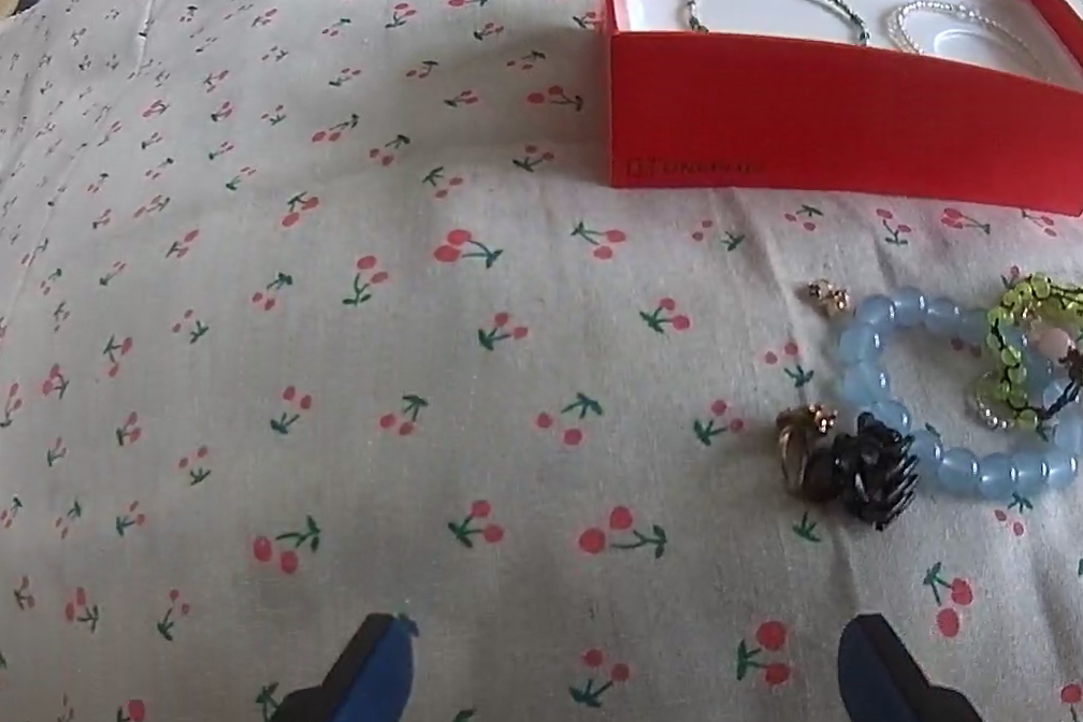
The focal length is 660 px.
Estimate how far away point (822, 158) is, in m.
0.173
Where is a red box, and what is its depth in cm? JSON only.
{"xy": [699, 110], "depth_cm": 15.8}
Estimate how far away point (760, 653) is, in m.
0.132
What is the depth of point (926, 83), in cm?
14.4
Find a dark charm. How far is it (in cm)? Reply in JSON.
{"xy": [872, 468], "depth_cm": 13.6}
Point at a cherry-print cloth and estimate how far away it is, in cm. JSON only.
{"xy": [275, 318], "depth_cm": 16.3}
